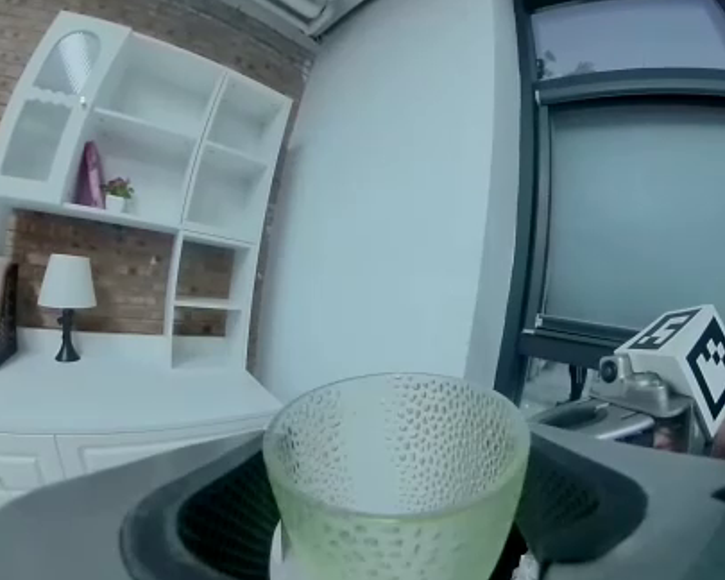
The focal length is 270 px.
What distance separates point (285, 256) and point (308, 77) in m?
1.115

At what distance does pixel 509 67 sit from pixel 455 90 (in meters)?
0.227

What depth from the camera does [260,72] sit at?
1196mm

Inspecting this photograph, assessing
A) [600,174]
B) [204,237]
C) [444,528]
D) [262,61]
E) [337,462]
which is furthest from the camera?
[262,61]

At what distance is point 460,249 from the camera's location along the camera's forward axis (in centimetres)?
62.2

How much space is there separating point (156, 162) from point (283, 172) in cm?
61.1

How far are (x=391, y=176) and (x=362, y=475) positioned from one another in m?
0.844

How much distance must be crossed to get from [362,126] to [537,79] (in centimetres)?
66.0

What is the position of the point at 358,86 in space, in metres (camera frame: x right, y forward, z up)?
(-0.030, 1.005, 0.866)

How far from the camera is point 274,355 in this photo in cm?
120.8

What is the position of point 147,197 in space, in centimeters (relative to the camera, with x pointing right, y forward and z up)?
(-86.6, 92.1, 37.2)

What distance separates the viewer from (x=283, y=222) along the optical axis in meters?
1.270

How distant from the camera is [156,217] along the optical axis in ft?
2.571

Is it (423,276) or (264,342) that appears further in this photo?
(264,342)

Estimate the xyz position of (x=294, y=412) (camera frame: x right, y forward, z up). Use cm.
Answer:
(-2.4, 8.6, -4.1)

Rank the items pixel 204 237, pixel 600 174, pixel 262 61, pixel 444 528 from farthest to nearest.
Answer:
pixel 262 61 > pixel 204 237 > pixel 600 174 > pixel 444 528

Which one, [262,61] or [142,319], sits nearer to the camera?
[142,319]

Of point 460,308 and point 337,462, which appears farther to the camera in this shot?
point 460,308

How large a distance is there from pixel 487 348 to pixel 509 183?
1.497 feet

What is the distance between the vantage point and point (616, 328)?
54.0cm

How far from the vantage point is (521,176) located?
697 mm

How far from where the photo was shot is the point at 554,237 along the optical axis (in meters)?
0.696

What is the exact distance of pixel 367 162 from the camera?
90.1 centimetres
